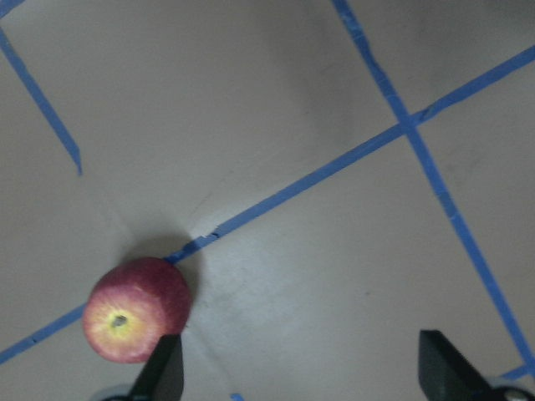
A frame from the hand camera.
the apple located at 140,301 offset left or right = left: 0.106m
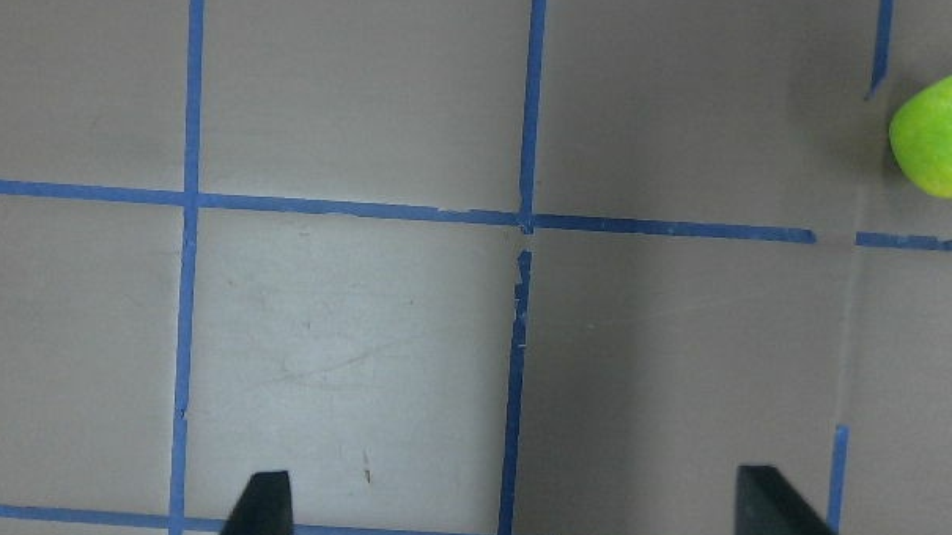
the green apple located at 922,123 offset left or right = right: 0.290m
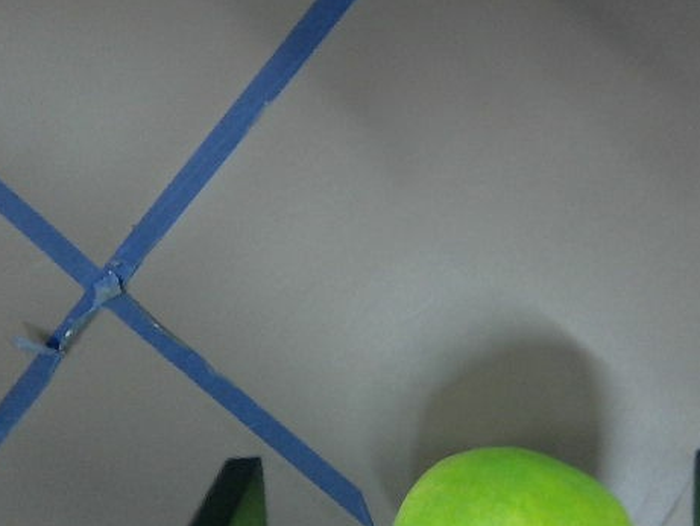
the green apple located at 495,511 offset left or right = right: 0.010m
